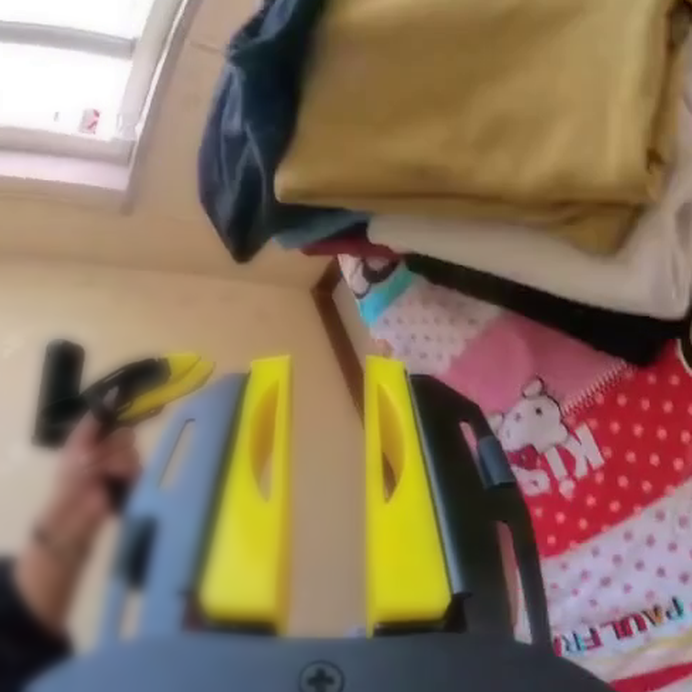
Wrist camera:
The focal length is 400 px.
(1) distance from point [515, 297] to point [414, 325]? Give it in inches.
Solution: 3.9 inches
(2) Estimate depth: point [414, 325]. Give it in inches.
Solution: It's roughly 13.6 inches from the lens.
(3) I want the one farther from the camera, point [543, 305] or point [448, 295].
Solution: Farther: point [448, 295]
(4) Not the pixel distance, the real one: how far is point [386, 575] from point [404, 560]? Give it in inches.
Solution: Straight line: 0.2 inches.
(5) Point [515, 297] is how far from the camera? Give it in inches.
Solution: It's roughly 10.4 inches from the lens.
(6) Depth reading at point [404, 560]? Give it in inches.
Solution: Close to 2.6 inches.
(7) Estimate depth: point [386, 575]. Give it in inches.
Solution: 2.5 inches, roughly.
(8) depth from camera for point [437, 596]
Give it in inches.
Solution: I'd estimate 2.3 inches.
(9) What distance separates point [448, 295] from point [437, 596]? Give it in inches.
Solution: I get 11.1 inches.
